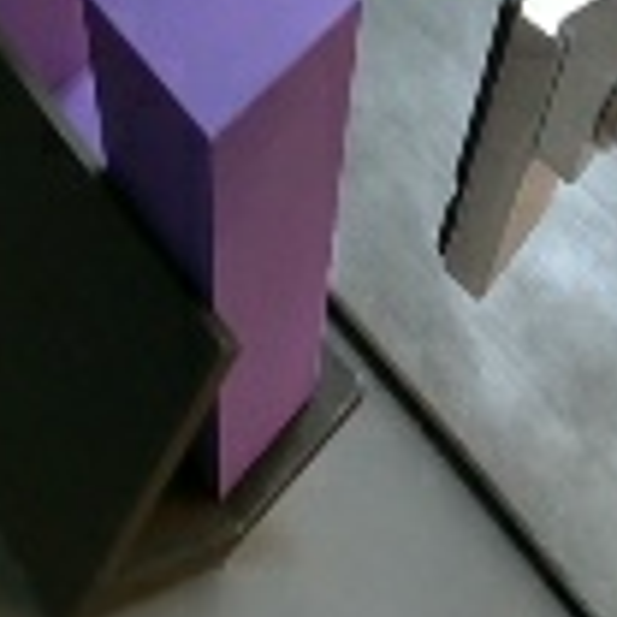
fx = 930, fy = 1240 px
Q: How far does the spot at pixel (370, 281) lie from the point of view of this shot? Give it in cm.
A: 39.4 centimetres
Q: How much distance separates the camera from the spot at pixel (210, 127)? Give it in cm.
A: 12.3 centimetres
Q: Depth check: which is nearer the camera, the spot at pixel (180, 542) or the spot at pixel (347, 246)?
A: the spot at pixel (180, 542)
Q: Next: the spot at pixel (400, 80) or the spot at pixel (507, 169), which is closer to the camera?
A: the spot at pixel (507, 169)
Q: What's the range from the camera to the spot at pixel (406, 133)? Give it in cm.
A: 43.0 centimetres
